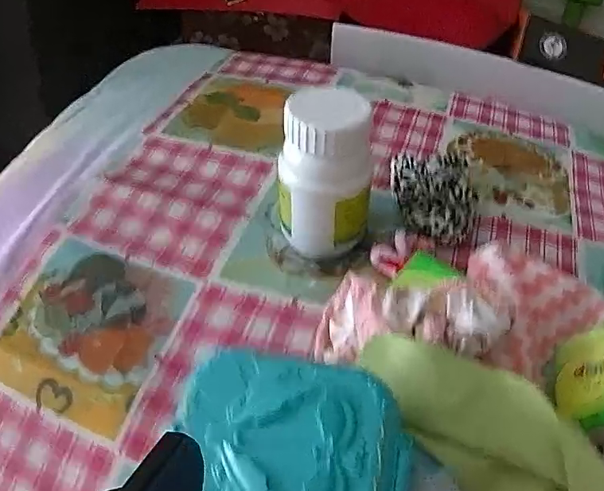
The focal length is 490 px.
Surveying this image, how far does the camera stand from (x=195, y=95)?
0.465 meters

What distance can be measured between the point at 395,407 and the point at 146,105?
1.308ft

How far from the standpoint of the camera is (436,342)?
20.2cm

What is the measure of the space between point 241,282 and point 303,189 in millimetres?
73

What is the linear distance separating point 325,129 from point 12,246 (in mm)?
253

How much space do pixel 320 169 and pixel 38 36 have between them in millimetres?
591

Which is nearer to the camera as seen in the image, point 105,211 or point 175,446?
point 175,446

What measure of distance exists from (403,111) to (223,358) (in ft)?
1.097

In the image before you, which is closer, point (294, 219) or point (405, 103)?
point (294, 219)

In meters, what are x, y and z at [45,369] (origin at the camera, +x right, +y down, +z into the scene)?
(-0.159, 0.068, 0.262)

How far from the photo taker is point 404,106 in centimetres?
44.6

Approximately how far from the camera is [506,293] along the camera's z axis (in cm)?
25.2

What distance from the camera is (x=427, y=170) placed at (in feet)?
1.090

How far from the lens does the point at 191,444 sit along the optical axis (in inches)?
4.15

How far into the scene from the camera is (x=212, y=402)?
16.7cm

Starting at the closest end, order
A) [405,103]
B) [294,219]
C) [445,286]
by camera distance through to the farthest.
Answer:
[445,286]
[294,219]
[405,103]

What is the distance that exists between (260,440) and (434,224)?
20.6 cm

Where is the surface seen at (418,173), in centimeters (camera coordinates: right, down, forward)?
(8.1, -5.1, 33.7)

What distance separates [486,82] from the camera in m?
0.495

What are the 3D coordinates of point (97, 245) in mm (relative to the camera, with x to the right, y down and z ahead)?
(-147, -3, 328)

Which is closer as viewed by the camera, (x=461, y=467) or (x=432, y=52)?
(x=461, y=467)

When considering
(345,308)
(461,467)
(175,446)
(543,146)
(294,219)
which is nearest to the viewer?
(175,446)

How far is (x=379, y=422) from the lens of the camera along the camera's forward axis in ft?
0.519
